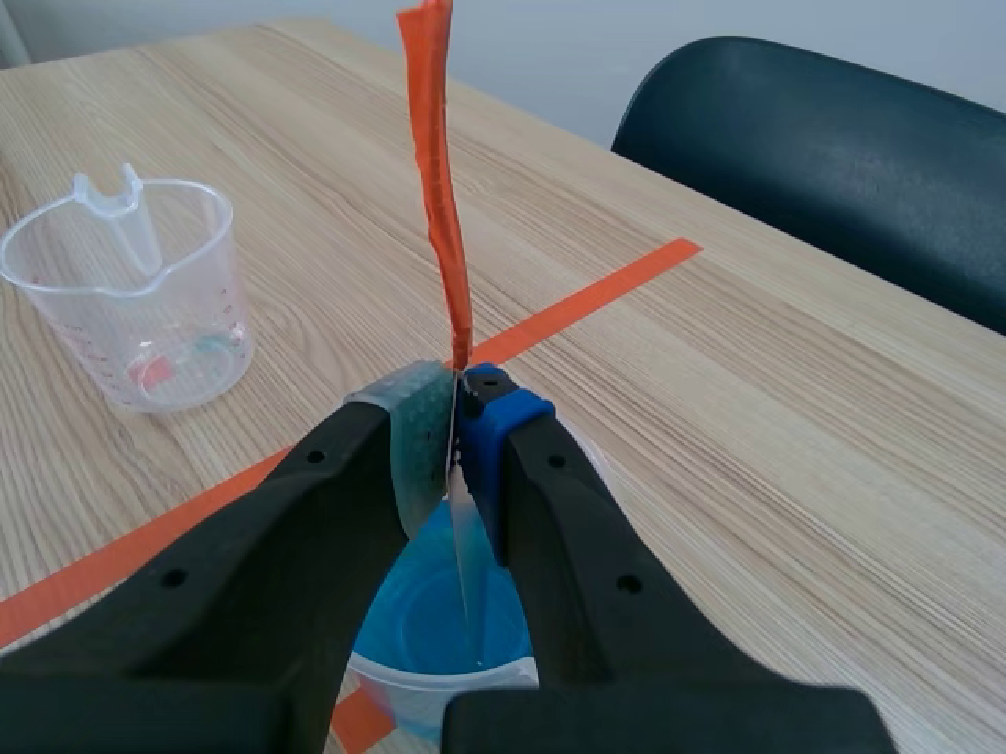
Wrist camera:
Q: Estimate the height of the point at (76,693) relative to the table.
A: 18.7 centimeters
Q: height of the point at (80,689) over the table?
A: 18.7 centimeters
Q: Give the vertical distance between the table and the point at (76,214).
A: 7.9 centimeters
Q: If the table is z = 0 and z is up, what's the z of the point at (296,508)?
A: 17.0 centimeters
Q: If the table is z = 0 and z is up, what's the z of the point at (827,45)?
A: 7.1 centimeters
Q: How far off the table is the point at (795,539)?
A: 0.0 centimeters
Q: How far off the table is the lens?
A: 23.8 centimeters
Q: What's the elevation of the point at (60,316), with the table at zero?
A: 7.5 centimeters
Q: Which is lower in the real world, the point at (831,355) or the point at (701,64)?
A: the point at (831,355)
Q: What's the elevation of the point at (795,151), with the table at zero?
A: 2.9 centimeters
